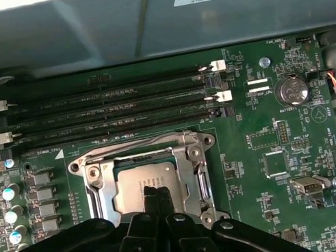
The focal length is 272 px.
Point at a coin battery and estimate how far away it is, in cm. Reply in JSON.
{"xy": [296, 90], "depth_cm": 18.9}
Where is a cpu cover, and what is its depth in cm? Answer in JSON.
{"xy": [134, 183], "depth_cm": 17.9}
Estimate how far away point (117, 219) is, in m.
0.180
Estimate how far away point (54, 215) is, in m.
0.180
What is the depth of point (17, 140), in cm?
18.0
